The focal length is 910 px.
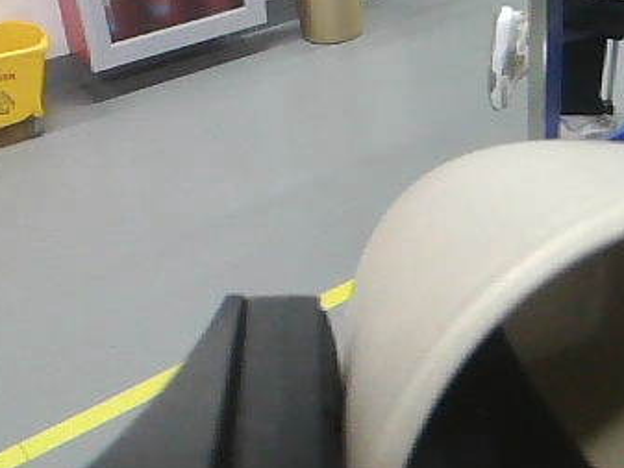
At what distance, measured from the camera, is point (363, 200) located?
2.43 m

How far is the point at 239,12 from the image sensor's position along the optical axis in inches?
130.44

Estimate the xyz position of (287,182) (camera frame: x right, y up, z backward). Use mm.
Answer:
(-67, 145, -2560)

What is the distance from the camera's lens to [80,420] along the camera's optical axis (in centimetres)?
184.8

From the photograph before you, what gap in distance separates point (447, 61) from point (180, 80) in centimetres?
95.0

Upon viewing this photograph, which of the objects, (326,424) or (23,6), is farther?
(23,6)

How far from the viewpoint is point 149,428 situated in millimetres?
90

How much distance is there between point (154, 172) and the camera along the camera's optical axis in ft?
8.79

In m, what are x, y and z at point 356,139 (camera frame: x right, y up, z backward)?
(0.134, 0.283, -2.732)

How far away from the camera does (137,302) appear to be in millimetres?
2149

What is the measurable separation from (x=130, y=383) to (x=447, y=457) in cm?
189.2

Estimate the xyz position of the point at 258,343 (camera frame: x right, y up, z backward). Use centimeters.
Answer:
(-0.6, -1.2, -10.6)

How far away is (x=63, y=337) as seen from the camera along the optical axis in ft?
6.79

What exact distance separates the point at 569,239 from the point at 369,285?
0.134 feet

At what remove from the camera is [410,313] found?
9.9 cm

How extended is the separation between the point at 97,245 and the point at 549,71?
1389 mm

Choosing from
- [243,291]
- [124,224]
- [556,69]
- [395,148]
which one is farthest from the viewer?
[395,148]

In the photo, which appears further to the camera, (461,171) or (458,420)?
(461,171)

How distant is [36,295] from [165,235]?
13.58 inches

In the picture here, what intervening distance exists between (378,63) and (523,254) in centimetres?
318.4

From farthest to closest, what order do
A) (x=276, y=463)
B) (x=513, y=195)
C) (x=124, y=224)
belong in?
(x=124, y=224), (x=513, y=195), (x=276, y=463)

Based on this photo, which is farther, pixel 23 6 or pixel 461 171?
pixel 23 6

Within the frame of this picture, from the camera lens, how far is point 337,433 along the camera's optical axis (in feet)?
0.31
